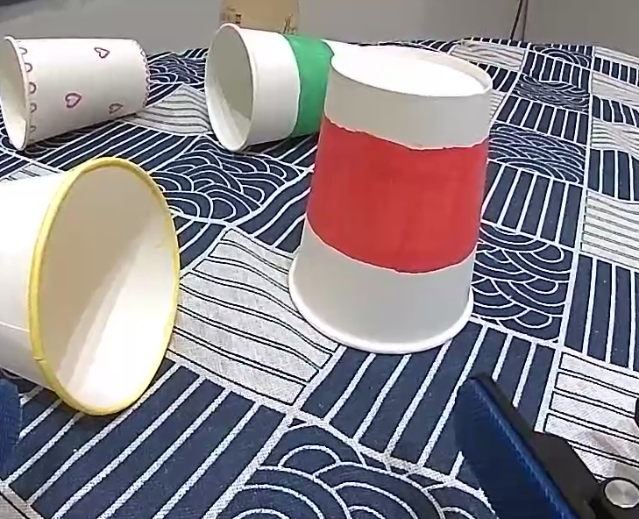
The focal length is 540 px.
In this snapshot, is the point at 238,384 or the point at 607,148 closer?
the point at 238,384

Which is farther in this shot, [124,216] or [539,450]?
[124,216]

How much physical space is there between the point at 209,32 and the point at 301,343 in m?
0.97

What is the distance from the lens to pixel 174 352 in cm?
18.2

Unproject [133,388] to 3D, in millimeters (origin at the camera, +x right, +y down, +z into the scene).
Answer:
(-59, 43, 164)

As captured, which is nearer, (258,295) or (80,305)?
(80,305)

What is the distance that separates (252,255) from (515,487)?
162mm

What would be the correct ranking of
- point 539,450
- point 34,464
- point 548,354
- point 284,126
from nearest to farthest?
point 539,450, point 34,464, point 548,354, point 284,126

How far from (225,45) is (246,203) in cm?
10.5

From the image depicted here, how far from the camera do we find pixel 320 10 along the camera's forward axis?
102.9 centimetres

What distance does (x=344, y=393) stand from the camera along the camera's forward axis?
6.83 inches

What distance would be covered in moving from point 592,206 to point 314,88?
174 millimetres

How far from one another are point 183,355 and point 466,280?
10.4 cm

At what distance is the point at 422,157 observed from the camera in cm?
15.4

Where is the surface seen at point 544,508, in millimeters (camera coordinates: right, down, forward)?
(38, 40, 76)

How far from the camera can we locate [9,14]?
872mm

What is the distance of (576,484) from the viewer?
0.08 meters

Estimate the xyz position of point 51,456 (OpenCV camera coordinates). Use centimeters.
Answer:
(-7.8, 6.1, 14.1)

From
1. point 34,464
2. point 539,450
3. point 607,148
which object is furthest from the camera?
point 607,148

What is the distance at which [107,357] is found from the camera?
167 millimetres

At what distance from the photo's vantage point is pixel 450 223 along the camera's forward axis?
169mm

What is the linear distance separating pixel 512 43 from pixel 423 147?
478 millimetres

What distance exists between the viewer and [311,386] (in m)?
0.17
